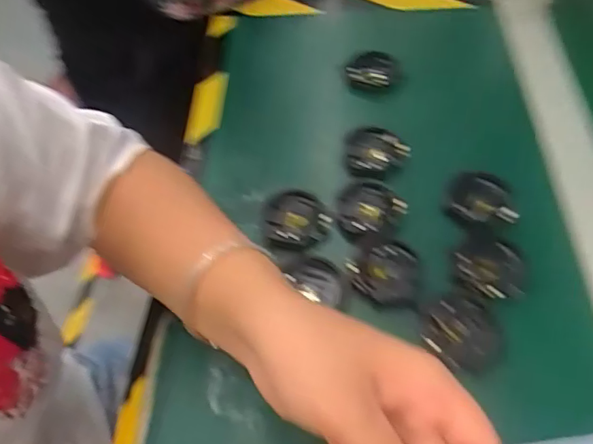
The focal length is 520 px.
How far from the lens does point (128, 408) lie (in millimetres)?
326

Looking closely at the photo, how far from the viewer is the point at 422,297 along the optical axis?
1.166ft

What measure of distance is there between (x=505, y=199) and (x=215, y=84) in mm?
283

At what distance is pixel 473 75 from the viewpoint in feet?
1.67

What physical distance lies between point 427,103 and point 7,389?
45.3 centimetres

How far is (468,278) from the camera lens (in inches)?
14.16

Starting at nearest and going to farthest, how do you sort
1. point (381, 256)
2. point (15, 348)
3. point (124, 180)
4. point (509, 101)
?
point (15, 348) < point (124, 180) < point (381, 256) < point (509, 101)

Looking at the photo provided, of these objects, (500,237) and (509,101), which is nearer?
(500,237)

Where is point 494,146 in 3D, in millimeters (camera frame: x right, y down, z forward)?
(209, -80, 550)

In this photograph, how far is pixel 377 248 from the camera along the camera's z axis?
14.90 inches

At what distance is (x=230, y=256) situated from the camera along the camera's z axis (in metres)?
0.28

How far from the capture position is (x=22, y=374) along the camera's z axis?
0.29m

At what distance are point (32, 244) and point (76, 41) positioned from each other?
541 millimetres

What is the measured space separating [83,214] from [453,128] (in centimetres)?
39.1

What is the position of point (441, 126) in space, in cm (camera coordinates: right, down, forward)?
(15.7, -10.3, 56.3)

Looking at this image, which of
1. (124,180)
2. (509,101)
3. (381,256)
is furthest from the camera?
(509,101)

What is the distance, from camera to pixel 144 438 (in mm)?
318

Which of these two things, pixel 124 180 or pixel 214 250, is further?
pixel 124 180

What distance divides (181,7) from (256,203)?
263mm

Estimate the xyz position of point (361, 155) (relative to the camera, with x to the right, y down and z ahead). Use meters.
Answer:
(0.054, -0.055, 0.430)

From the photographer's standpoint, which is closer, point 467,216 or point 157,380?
point 157,380

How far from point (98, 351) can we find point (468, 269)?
39.6 centimetres

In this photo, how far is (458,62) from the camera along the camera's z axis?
1.663 ft
